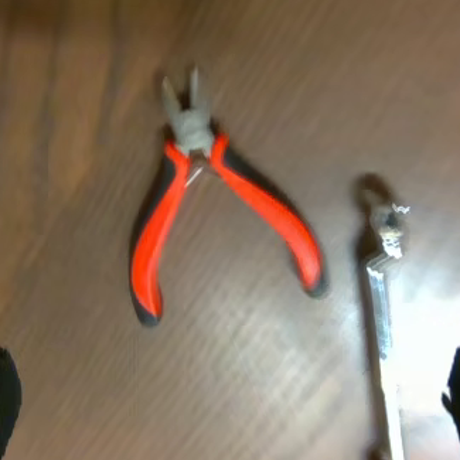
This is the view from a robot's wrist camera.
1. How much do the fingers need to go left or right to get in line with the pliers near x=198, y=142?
1.1 cm to the left.
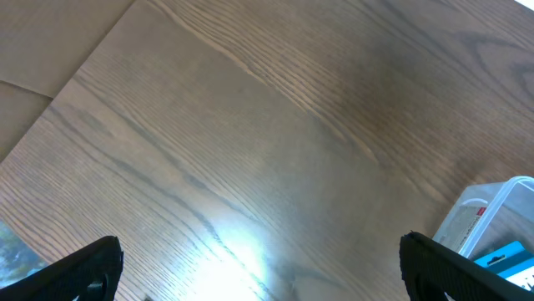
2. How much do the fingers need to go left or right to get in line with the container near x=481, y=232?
23.9 cm to the right.
